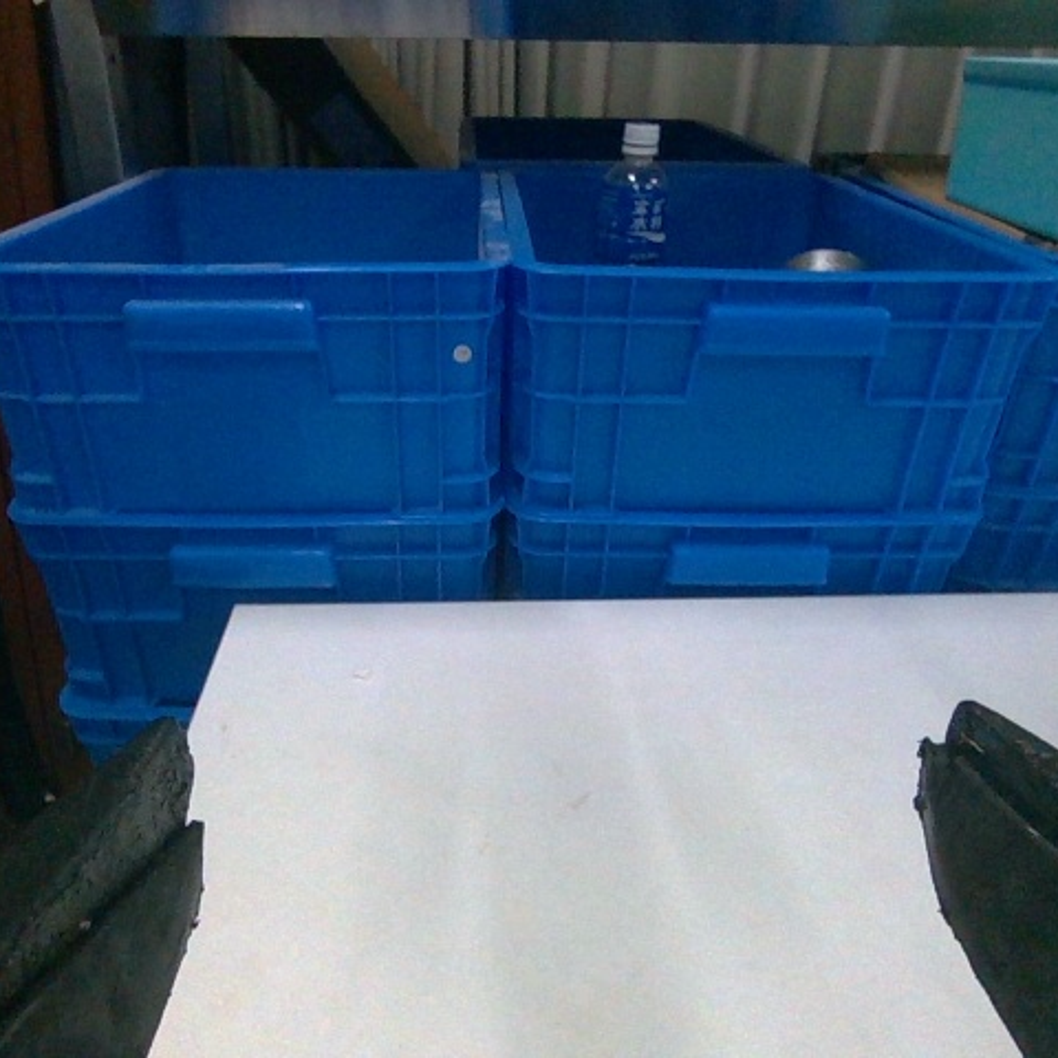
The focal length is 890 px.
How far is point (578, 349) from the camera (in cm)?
52.0
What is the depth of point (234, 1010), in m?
0.337
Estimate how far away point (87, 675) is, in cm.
62.6
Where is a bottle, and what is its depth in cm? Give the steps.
Location: (635, 197)
Edges: (605, 192), (664, 192)
Size in pixels = 664 - 605 = 59 px
Real size ≈ 5.2 cm
Distance from the camera = focal length × real size / size in pixels = 890 × 5.2 / 59 = 78.4 cm
